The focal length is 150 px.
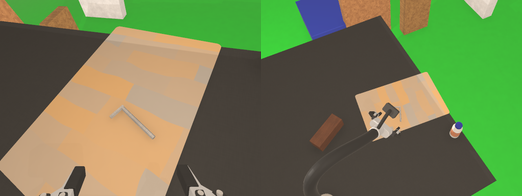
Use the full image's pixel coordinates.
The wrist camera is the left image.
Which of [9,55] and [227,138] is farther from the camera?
[9,55]

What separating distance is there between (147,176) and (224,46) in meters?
1.52

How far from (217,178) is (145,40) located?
30.2 cm

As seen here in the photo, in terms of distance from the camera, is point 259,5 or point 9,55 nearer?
point 9,55

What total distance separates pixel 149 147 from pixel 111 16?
2032 millimetres

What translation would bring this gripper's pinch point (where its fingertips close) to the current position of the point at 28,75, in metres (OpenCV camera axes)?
(-0.254, -0.131, 0.213)

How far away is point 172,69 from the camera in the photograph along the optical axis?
0.962ft

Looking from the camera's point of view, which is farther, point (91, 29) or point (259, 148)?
point (91, 29)

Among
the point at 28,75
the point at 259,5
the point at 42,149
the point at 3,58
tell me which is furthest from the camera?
the point at 259,5

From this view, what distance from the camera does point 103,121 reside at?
10.19 inches

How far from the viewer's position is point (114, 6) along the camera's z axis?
1.76 meters

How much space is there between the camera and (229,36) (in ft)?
4.55

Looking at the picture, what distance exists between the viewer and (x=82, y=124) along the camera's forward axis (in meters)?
0.26

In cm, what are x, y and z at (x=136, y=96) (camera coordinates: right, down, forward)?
(1.2, -0.2, 27.4)

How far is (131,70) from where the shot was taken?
311 mm

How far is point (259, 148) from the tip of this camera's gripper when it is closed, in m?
0.18

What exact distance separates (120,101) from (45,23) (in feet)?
4.25

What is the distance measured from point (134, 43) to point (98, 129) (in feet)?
0.73

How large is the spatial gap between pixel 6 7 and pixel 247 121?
4.845 feet

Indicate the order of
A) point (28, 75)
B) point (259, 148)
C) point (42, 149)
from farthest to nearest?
point (28, 75)
point (42, 149)
point (259, 148)

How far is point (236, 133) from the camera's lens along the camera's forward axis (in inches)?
8.36

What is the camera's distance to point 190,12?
1688 millimetres

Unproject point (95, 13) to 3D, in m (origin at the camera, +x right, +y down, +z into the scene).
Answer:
(-0.464, -1.120, 1.957)

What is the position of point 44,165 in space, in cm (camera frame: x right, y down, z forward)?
(-13.7, 10.9, 23.6)

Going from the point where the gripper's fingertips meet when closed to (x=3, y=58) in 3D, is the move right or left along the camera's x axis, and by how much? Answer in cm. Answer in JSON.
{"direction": "left", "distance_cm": 37.0}

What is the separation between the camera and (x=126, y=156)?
22.1cm
